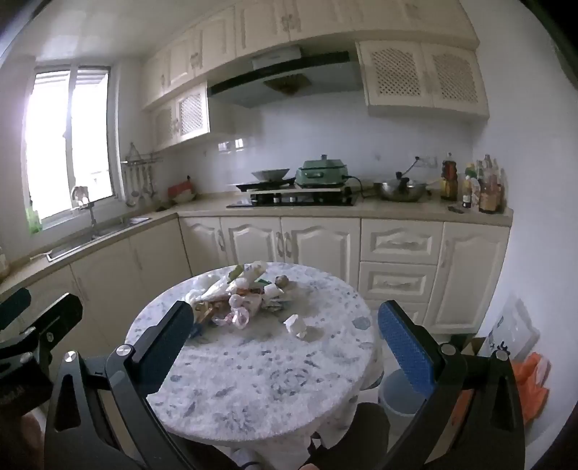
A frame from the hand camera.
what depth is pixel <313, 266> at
41.6 inches

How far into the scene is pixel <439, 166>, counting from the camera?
42.2 inches

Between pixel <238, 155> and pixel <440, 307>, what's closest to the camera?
pixel <440, 307>

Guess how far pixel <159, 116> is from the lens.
58.9 inches

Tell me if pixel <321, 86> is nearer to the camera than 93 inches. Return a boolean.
true

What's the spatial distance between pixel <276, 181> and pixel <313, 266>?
20.1 inches

